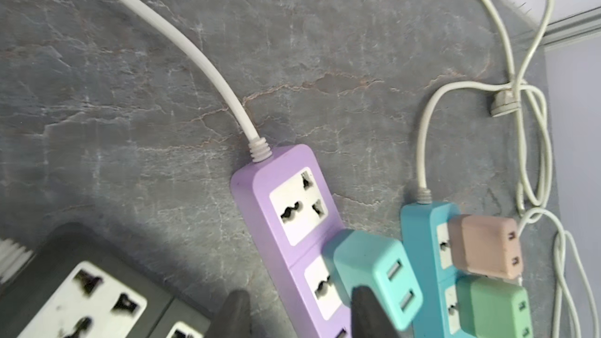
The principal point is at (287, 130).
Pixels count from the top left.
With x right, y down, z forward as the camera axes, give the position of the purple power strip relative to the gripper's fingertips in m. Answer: (-0.020, -0.022, 0.086)
